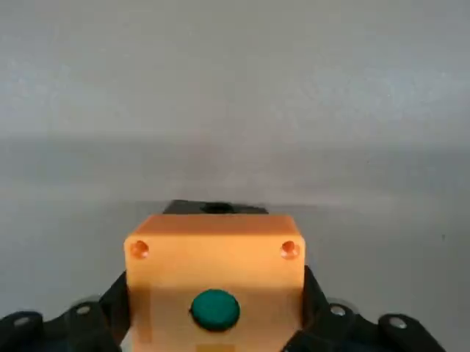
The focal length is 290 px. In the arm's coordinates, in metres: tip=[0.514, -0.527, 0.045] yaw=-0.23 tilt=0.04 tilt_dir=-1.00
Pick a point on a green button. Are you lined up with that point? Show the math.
Green button: pixel (214, 308)
Spot straight below the gripper: (221, 272)
Error right in the picture ≈ -0.002 m
Error up in the picture ≈ 0.000 m
Picture right, in the arm's axes = (cos(yaw), sin(yaw)) = (cos(-0.23), sin(-0.23)) = (0.974, -0.228)
Picture up, in the arm's axes = (-sin(yaw), cos(yaw)) = (0.228, 0.974)
Move = error right · picture right + error up · picture up = -0.002 · (0.974, -0.228) + 0.000 · (0.228, 0.974) = (-0.002, 0.000) m
Target = tip + move = (0.514, -0.527) + (-0.002, 0.000) = (0.512, -0.527) m
Length of the move = √((-0.002)² + 0.000²) = 0.002 m
Lined up (within 0.02 m)? 0.002 < 0.02, so yes
